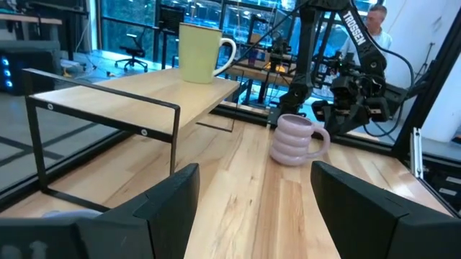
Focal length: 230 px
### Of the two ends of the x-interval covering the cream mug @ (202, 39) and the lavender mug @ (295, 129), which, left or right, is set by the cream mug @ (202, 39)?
left

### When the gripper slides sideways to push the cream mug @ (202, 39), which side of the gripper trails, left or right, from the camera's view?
right

